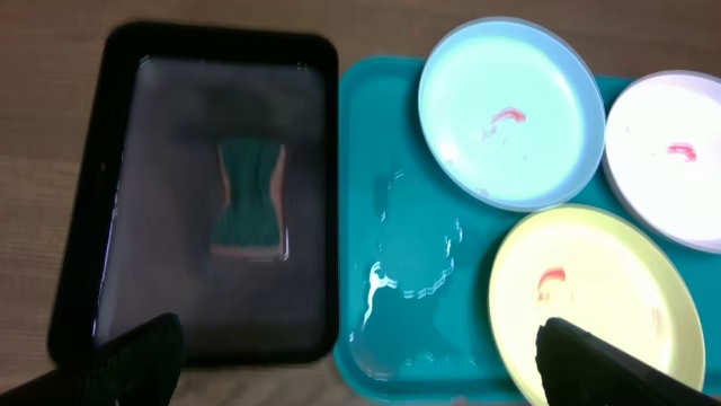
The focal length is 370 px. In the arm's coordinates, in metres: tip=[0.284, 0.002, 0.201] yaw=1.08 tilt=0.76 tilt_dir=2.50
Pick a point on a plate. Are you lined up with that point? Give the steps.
Plate: at (581, 271)
Spot straight below the gripper: (321, 321)
Gap right in the image ≈ 0.229 m
Gap up in the image ≈ 0.045 m
Image right, in the arm's axes = (cos(yaw), sin(yaw)) = (cos(1.08), sin(1.08)) = (0.471, 0.882)
Image up, in the arm's axes = (-sin(yaw), cos(yaw)) = (-0.882, 0.471)
Move = gap right * image right + gap up * image up = 0.229 * (0.471, 0.882) + 0.045 * (-0.882, 0.471) = (0.068, 0.223) m
New position = tip + move = (0.284, 0.002) + (0.068, 0.223) = (0.352, 0.225) m
Length of the move = sqrt(0.068^2 + 0.223^2) = 0.233 m
Lined up (within 0.02 m)? 0.233 >= 0.02, so no
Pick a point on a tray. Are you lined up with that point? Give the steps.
Tray: at (417, 356)
Spot straight below the gripper: (321, 321)
Gap right in the image ≈ 0.078 m
Gap up in the image ≈ -0.027 m
Image right, in the arm's axes = (cos(yaw), sin(yaw)) = (cos(1.08), sin(1.08)) = (0.471, 0.882)
Image up, in the arm's axes = (-sin(yaw), cos(yaw)) = (-0.882, 0.471)
Move = gap right * image right + gap up * image up = 0.078 * (0.471, 0.882) + (-0.027) * (-0.882, 0.471) = (0.061, 0.056) m
New position = tip + move = (0.284, 0.002) + (0.061, 0.056) = (0.345, 0.058) m
Length of the move = sqrt(0.061^2 + 0.056^2) = 0.083 m
Lined up (within 0.02 m)? 0.083 >= 0.02, so no
